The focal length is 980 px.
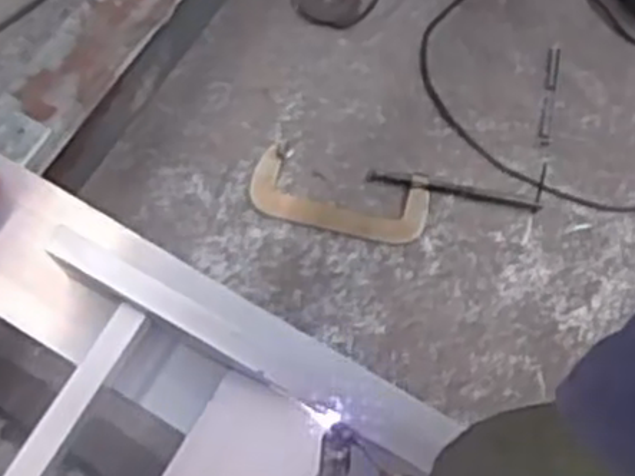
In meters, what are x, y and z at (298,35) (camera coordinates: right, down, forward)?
(-0.028, -0.297, 1.413)

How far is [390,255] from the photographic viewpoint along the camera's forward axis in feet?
4.206

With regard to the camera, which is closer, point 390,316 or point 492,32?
point 390,316

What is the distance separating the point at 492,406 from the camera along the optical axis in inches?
47.57

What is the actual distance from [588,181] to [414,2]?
14.41 inches

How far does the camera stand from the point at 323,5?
4.643 feet

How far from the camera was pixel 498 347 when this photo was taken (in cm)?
124.2

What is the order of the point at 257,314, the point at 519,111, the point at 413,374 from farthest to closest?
the point at 519,111 > the point at 413,374 > the point at 257,314

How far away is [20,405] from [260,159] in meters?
0.426

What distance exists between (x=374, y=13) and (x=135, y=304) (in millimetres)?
863

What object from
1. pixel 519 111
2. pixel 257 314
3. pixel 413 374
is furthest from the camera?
pixel 519 111

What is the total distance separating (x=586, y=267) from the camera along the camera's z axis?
4.158 ft

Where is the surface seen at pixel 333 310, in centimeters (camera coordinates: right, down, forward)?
(2.1, 9.1, 126.0)

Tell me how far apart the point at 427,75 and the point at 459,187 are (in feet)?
0.576

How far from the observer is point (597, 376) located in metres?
0.374

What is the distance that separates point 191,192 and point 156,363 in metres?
0.663

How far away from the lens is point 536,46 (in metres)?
1.382

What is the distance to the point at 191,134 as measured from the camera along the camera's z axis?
1352 mm

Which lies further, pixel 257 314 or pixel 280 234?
pixel 280 234

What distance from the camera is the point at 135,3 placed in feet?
2.880

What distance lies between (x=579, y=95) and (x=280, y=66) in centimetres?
43.1

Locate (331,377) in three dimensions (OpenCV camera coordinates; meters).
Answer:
(0.010, 0.090, 0.645)

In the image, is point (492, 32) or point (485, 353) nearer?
point (485, 353)
